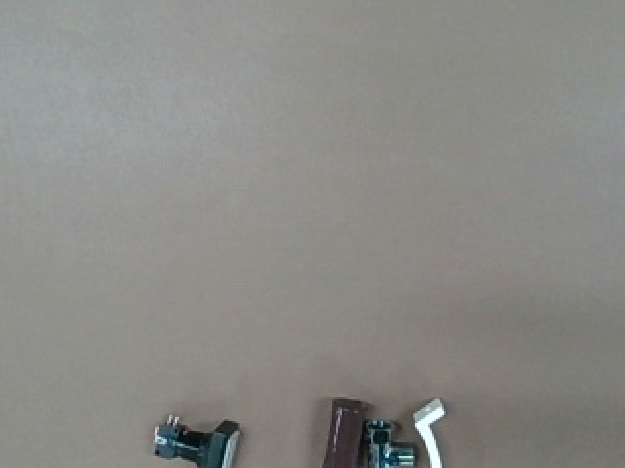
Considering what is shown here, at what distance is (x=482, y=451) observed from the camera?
61.8cm

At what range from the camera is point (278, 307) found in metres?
0.613

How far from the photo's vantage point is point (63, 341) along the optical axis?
61.5 centimetres

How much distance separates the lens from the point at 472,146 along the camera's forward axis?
1.983 ft

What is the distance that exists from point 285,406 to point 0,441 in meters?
0.240

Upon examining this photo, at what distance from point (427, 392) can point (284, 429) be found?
12.2 centimetres

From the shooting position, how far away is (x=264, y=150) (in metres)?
0.605

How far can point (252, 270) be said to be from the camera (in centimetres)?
61.1

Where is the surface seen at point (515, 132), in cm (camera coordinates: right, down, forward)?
(15.9, -7.8, 60.3)

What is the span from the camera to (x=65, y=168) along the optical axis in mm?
606

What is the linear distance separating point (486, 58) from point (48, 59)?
1.109 feet

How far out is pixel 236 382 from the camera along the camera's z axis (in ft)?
2.023

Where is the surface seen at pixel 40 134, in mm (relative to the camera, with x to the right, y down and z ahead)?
(-213, -77, 604)

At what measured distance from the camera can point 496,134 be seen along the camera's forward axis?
60.3 cm

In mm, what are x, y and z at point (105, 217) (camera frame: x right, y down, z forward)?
(-165, -12, 609)

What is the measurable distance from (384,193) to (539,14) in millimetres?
180

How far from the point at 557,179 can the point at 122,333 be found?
36.8cm

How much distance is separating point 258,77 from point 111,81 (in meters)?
0.114
